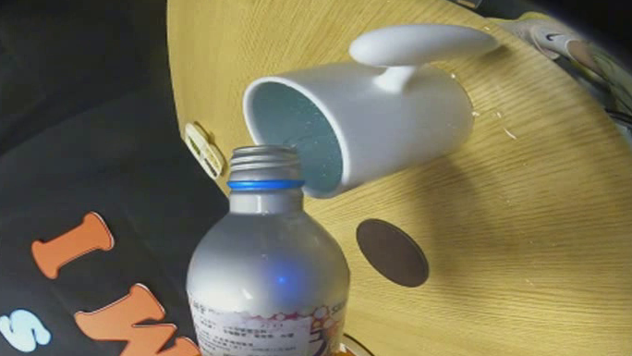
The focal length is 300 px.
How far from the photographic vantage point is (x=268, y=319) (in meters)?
0.080

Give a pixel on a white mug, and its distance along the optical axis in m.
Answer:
(373, 124), 0.103 m

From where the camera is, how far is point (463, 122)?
0.417ft

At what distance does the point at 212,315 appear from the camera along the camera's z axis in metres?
0.083

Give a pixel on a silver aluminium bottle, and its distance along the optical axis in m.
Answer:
(267,276), 0.083 m

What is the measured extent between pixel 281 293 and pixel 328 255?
23mm

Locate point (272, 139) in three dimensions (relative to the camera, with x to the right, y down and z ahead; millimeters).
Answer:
(-19, -20, 135)

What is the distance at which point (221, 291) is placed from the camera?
0.082m

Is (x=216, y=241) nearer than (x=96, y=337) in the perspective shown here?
Yes

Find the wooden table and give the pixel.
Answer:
(540, 276)

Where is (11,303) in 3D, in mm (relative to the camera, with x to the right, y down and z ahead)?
(-760, 301, 401)

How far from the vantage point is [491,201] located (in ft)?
0.470

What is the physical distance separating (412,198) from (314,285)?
0.409 feet

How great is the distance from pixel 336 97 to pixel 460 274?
6.25 inches

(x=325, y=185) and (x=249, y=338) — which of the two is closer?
(x=249, y=338)

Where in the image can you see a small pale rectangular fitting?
(204, 149)

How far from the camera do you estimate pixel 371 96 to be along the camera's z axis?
10.4cm

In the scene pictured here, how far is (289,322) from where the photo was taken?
82 millimetres

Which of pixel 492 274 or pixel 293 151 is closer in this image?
pixel 293 151

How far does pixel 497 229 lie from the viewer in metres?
0.145

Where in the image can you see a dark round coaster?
(392, 252)
